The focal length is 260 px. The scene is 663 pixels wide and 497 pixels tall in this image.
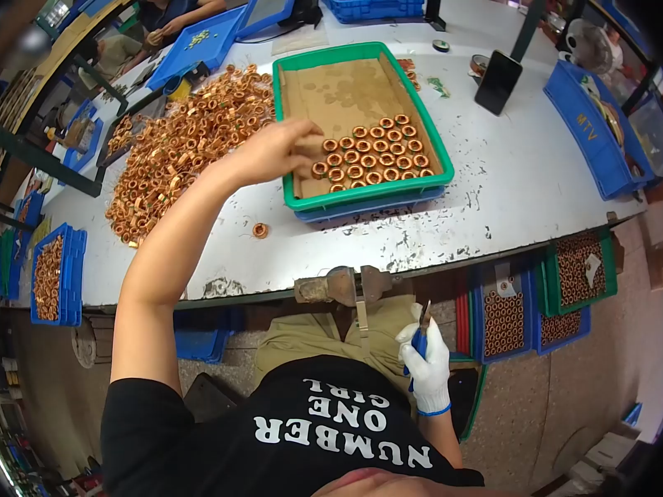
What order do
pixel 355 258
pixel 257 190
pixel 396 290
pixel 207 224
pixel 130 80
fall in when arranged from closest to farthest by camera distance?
pixel 207 224 → pixel 355 258 → pixel 257 190 → pixel 396 290 → pixel 130 80

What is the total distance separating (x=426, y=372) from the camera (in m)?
0.297

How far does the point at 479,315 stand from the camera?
0.788 m

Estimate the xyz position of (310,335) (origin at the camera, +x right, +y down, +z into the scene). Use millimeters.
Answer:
(-49, 212, 598)

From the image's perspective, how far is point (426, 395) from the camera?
0.979ft

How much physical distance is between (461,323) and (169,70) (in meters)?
1.622

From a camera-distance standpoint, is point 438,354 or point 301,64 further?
point 301,64

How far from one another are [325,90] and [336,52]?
111 mm

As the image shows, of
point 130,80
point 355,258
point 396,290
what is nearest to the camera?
point 355,258

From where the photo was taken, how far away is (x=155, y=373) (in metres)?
0.186

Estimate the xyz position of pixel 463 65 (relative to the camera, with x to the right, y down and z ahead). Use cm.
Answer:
(38.4, -51.4, 50.9)

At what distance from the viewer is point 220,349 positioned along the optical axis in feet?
3.012

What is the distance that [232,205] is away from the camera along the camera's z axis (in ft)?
1.583

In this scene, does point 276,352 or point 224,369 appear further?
point 224,369

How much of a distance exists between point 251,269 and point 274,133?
10.05 inches

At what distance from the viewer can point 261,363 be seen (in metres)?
0.564

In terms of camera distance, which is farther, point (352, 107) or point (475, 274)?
point (475, 274)

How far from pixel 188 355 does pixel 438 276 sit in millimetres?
1124

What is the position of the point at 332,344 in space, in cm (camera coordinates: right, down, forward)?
(0.5, 22.4, 56.3)

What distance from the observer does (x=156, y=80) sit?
65.9cm

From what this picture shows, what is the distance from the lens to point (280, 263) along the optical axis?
43.7 centimetres

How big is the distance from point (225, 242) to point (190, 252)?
202 mm

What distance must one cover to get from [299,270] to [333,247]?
0.070 m
